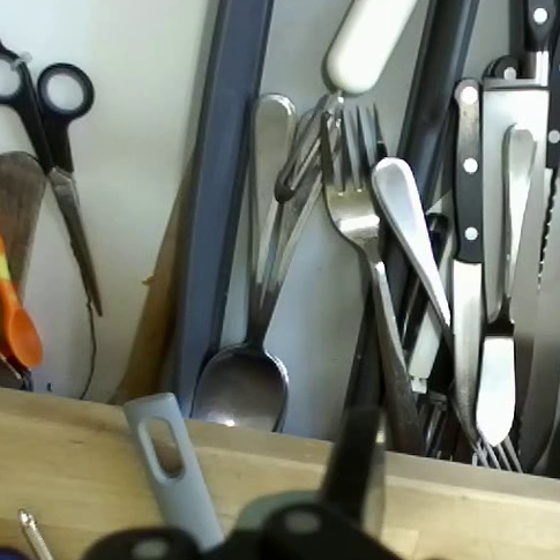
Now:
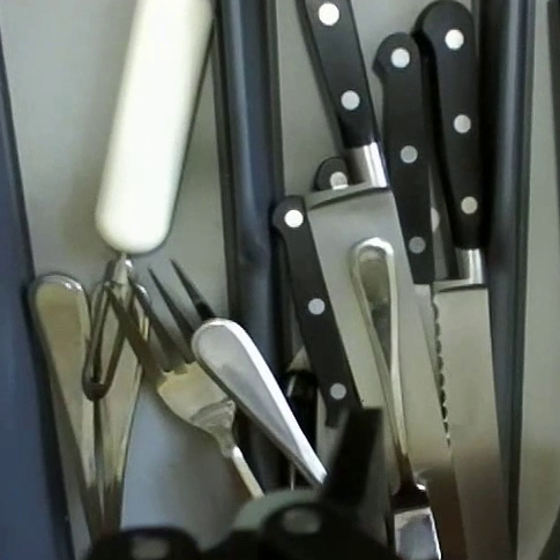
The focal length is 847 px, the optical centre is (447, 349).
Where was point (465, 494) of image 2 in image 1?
[539, 334]
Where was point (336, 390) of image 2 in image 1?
[470, 233]
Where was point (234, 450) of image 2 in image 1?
[378, 264]
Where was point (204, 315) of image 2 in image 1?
[381, 154]
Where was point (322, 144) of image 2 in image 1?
[500, 45]
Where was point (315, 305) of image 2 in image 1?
[470, 164]
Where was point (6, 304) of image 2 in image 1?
[235, 109]
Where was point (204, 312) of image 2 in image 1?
[382, 151]
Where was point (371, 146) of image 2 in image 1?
[543, 53]
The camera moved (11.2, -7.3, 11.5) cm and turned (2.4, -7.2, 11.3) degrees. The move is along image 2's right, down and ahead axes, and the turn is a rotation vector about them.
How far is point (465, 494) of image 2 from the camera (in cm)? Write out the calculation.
In image 1: (539, 334)
Lens distortion: small
With the camera's turn undone = (539, 334) rotated by (-2.4, 7.2, -11.3) degrees = (647, 341)
Shift in x = 647 − 465 = 182 px
Pixels from centre = 647 − 447 = 200 px
Depth = (focal length × move right − pixels from centre × move ahead) / shift = (847 × 11.2 − 200 × 11.5) / 182 = (9486.4 − 2300) / 182 = 7186.4 / 182 = 39.5 cm
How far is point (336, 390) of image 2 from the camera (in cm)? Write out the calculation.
In image 1: (470, 233)
Lens distortion: small
With the camera's turn undone = (470, 233) rotated by (-2.4, 7.2, -11.3) degrees = (556, 255)
Shift in x = 556 − 336 = 220 px
Pixels from centre = 556 − 447 = 109 px
Depth = (focal length × move right − pixels from centre × move ahead) / shift = (847 × 11.2 − 109 × 11.5) / 220 = (9486.4 − 1253.5) / 220 = 8232.9 / 220 = 37.4 cm
